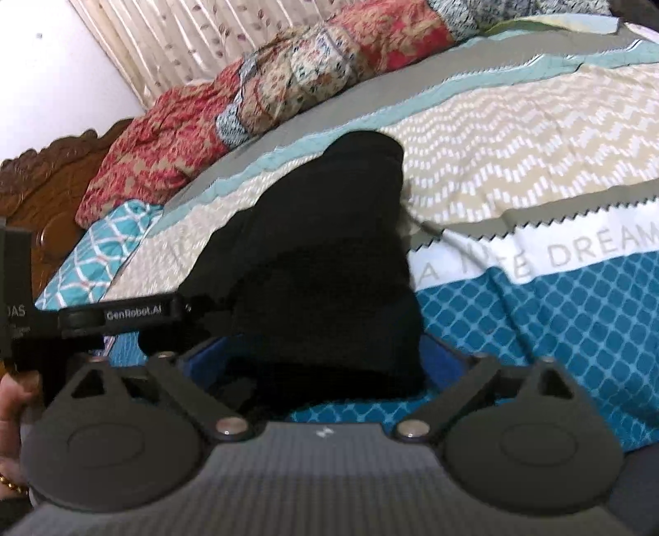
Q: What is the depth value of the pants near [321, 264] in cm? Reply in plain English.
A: Roughly 16.6 cm.
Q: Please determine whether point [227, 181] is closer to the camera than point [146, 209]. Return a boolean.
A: true
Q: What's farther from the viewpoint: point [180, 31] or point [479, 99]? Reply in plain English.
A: Point [180, 31] is further.
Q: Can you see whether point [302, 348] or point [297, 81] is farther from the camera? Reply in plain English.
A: Point [297, 81] is farther.
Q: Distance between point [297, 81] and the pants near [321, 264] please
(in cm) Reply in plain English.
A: Estimated: 65.6 cm.
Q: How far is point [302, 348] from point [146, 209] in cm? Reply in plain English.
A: I'd say 92.2 cm.
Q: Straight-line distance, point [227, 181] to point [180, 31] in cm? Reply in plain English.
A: Somewhere around 114.4 cm.
